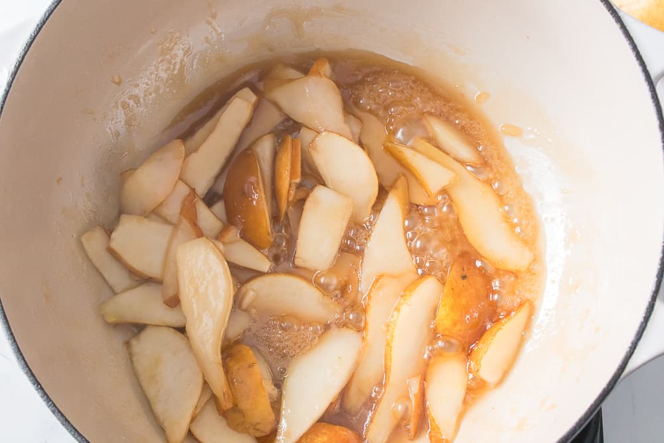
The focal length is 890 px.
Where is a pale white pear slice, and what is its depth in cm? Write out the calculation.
Position in the image: (206, 309)
Endpoints: (197, 238), (221, 408)
Size in pixels = sqrt((221 - 197)^2 + (408 - 238)^2) = 172 px
True size ≈ 7.5 cm
Distance from the camera = focal length * true size / size in pixels = 890 * 7.5 / 172 = 38.8 cm
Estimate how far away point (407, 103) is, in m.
0.443
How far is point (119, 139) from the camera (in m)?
0.414
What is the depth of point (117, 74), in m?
0.403
